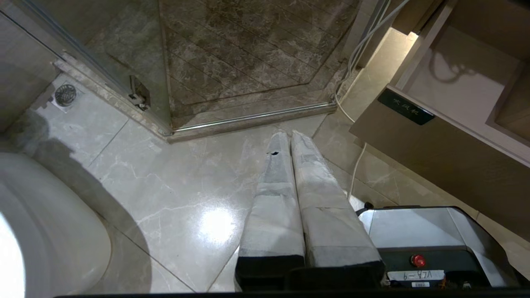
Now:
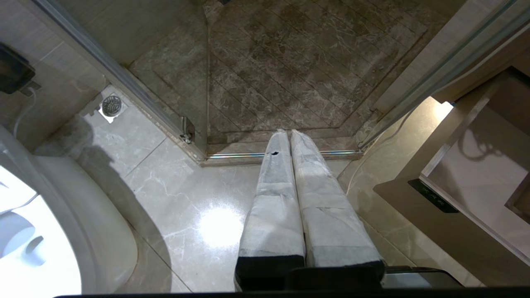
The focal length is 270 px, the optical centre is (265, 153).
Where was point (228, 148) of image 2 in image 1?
[194, 119]
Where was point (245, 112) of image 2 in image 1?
[209, 81]
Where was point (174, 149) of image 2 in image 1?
[138, 130]
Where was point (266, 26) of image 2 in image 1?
out of view
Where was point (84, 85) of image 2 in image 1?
[30, 75]
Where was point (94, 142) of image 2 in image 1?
[50, 135]
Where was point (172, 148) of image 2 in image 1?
[136, 129]
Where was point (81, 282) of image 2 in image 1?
[25, 263]
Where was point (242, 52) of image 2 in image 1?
[198, 21]
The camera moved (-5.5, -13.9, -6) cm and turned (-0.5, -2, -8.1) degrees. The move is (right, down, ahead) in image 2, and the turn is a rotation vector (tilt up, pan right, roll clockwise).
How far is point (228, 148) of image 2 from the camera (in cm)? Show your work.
Same point in image 1: (194, 119)
Lens distortion: small
With the camera's turn undone = (194, 119) rotated by (0.5, 2, 8.1) degrees = (209, 108)
Shift in y = 108 - 148 = -40 px
Pixels from centre = 108 - 153 = -45 px
Depth = (focal length × move down - pixels from centre × move ahead) / shift = (270 × (-13.9) - (-45) × (-6)) / (-40) = (-3753 - 270) / (-40) = -4023 / (-40) = 100.6 cm
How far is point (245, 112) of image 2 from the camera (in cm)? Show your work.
Same point in image 1: (209, 81)
Lens distortion: small
With the camera's turn undone = (209, 81) rotated by (0.5, 2, 8.1) degrees = (229, 72)
Shift in y = 72 - 112 = -40 px
Pixels from centre = 72 - 153 = -81 px
Depth = (focal length × move down - pixels from centre × move ahead) / shift = (270 × (-13.9) - (-81) × (-6)) / (-40) = (-3753 - 486) / (-40) = -4239 / (-40) = 106.0 cm
